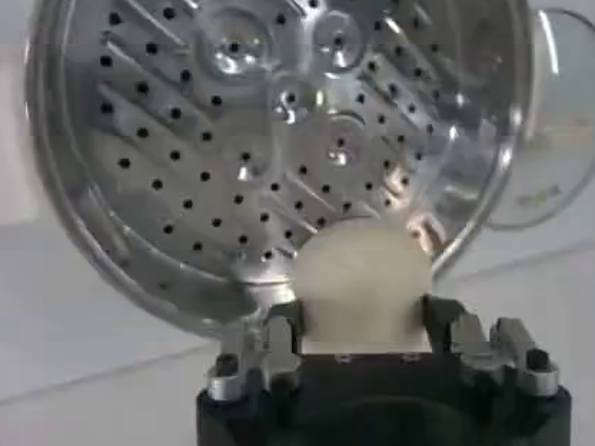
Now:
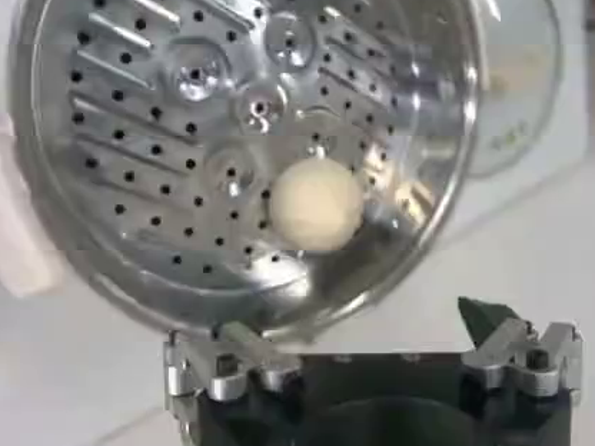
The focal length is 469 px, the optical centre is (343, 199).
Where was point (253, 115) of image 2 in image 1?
[283, 103]
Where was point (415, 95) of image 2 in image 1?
[453, 127]
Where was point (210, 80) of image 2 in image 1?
[248, 58]
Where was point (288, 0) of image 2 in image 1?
out of view
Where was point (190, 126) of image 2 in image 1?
[216, 98]
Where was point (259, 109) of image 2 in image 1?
[290, 99]
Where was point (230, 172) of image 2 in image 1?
[245, 155]
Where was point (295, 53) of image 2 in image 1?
[340, 53]
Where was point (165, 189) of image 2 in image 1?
[174, 155]
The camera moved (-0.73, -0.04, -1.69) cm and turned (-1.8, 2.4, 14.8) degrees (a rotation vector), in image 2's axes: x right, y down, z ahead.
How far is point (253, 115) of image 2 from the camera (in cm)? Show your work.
Match in image 1: (283, 103)
Lens distortion: small
With the camera's turn undone = (283, 103) rotated by (1.8, -2.4, -14.8) degrees = (238, 108)
Disparity in x = 238 - 253 = -15 px
Pixels from centre = 238 - 343 = -105 px
Depth = (focal length · move right - pixels from centre · move ahead) / disparity = (469 · (-0.73) - (-105) · (-1.69)) / (-15) = (-342.37 - 177.45) / (-15) = -519.82 / (-15) = 34.7 cm
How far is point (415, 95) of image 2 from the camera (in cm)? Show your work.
Match in image 1: (453, 127)
Lens distortion: small
With the camera's turn undone = (453, 127) rotated by (1.8, -2.4, -14.8) degrees = (409, 89)
Disparity in x = 409 - 415 = -6 px, too small to triangulate
Depth ≈ 40.2 cm
